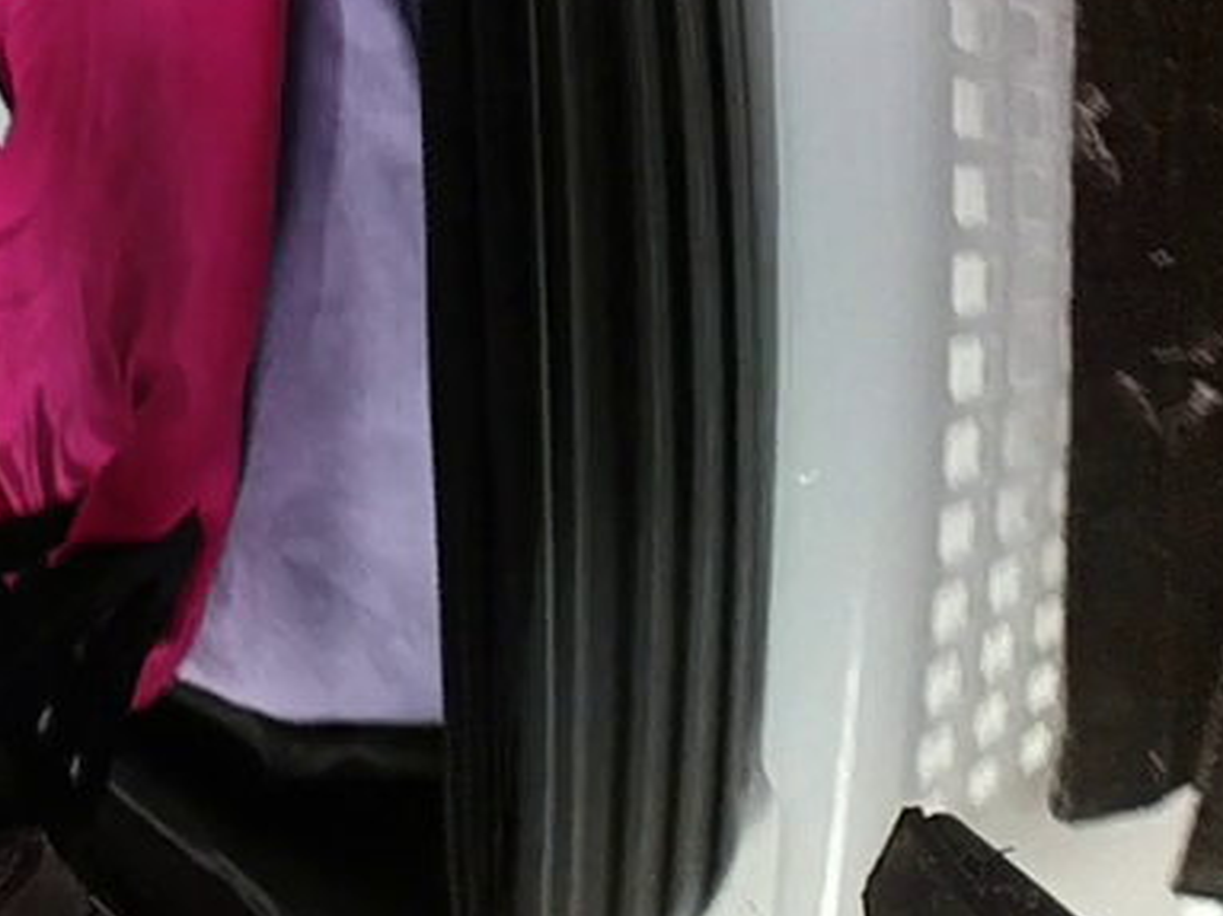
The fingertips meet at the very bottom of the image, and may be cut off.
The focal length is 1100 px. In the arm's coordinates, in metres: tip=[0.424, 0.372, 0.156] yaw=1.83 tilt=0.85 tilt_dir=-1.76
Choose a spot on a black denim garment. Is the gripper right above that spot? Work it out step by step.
Black denim garment: pixel (1189, 113)
Spot straight below the gripper: (777, 711)
Offset right in the image: about 0.039 m
Offset up in the image: about 0.077 m
Image right, in the arm's axes = (cos(yaw), sin(yaw)) = (cos(1.83), sin(1.83)) = (-0.256, 0.967)
Image up, in the arm's axes = (-sin(yaw), cos(yaw)) = (-0.967, -0.256)
Move = offset right * image right + offset up * image up = 0.039 * (-0.256, 0.967) + 0.077 * (-0.967, -0.256) = (-0.084, 0.018) m
Target = tip + move = (0.424, 0.372) + (-0.084, 0.018) = (0.340, 0.390) m
Length of the move = sqrt((-0.084)^2 + 0.018^2) = 0.086 m
Lined up (within 0.02 m)? 0.086 >= 0.02, so no
